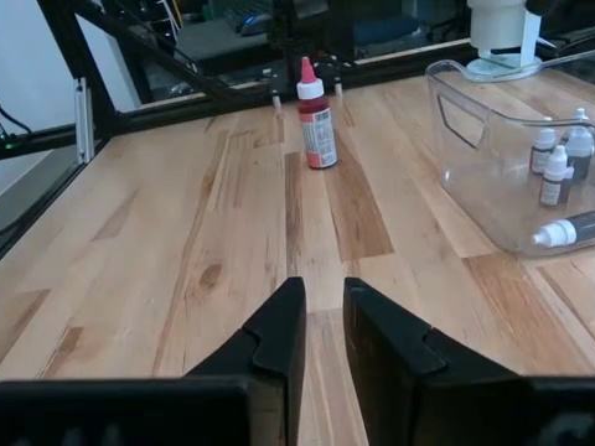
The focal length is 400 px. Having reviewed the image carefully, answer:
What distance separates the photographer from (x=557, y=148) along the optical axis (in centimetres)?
31.7

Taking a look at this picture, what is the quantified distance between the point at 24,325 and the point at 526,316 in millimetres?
380

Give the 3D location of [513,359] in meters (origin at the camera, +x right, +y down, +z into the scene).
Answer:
(0.122, 0.077, 0.229)

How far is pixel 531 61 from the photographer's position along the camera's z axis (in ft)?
1.93

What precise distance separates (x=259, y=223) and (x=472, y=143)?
0.656 feet

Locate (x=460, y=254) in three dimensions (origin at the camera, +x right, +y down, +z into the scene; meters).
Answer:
(0.123, 0.024, 0.306)

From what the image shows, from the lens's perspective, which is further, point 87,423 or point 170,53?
point 170,53

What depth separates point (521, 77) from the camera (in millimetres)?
600

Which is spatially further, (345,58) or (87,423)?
(345,58)

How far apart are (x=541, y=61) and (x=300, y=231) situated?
0.50 meters

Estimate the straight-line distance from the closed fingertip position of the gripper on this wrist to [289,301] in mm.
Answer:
24

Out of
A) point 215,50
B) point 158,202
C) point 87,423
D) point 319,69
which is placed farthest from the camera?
point 215,50

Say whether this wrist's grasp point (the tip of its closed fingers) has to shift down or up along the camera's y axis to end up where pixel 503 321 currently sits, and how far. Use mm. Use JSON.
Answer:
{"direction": "down", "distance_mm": 42}

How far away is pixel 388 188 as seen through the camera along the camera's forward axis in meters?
0.40

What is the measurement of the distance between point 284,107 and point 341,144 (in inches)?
8.48

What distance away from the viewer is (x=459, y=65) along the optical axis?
0.69 metres

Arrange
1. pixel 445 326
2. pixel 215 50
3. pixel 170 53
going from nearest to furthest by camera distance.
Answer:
pixel 445 326
pixel 170 53
pixel 215 50

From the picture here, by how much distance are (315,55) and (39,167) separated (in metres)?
0.51

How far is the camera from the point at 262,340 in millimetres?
69

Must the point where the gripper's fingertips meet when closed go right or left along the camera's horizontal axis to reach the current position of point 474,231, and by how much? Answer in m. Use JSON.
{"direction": "right", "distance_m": 0.135}

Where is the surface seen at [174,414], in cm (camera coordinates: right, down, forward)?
(-1.1, 1.7, 3.5)

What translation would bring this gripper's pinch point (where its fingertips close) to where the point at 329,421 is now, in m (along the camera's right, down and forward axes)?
(0.010, 0.089, 0.107)

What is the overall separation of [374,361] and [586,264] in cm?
27.1

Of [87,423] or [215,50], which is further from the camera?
[215,50]

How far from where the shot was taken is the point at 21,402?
0.112ft

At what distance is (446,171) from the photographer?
1.286 ft

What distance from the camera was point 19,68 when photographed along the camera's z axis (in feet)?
4.63
